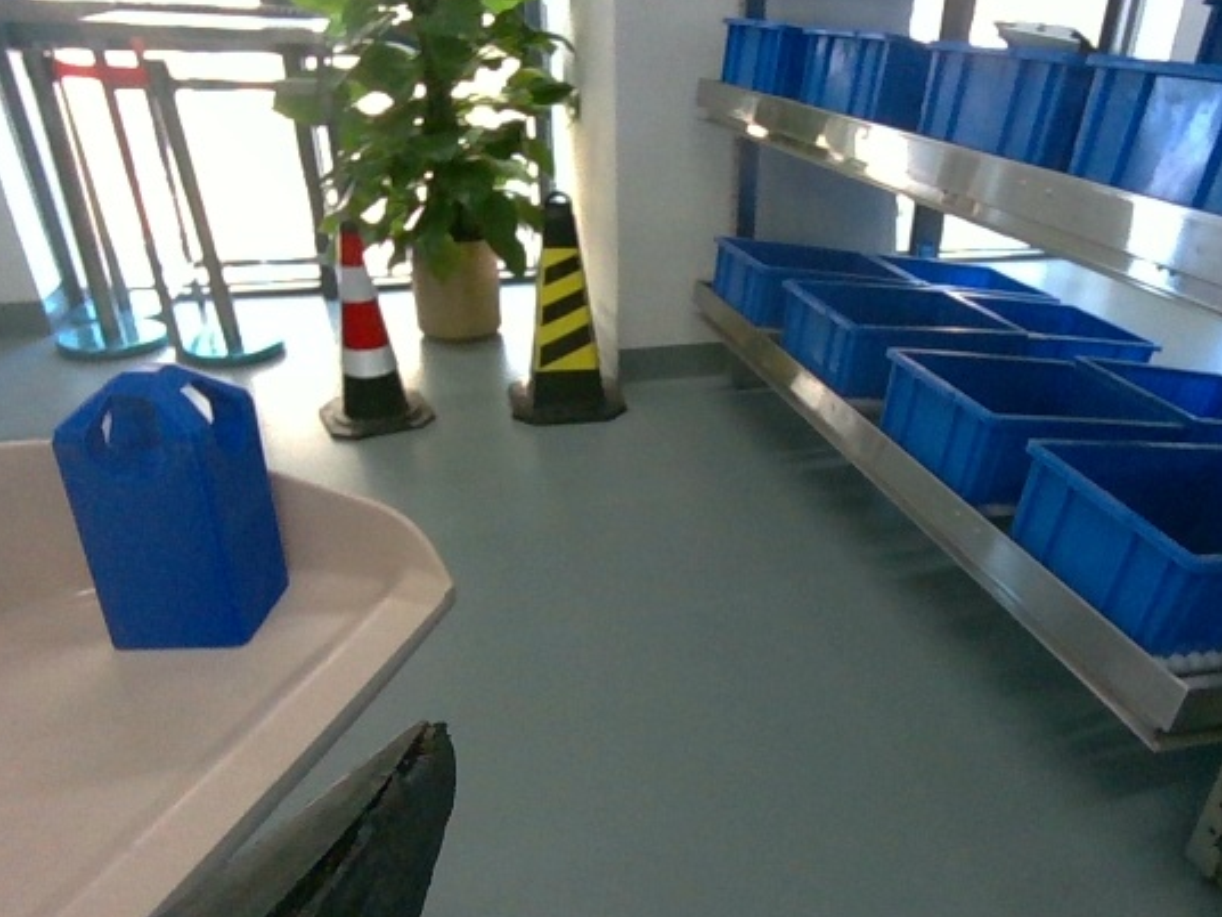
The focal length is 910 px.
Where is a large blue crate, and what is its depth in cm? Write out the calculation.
Pixel: (844, 325)
Endpoints: (783, 335), (1019, 350)
Size in pixels = sqrt((1019 - 783)^2 + (350 - 335)^2) = 236 px
Real size ≈ 55.1 cm
Distance = focal length * real size / size in pixels = 910 * 55.1 / 236 = 212.5 cm
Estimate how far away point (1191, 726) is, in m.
1.204
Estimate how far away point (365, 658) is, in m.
0.306
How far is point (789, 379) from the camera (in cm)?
216.9
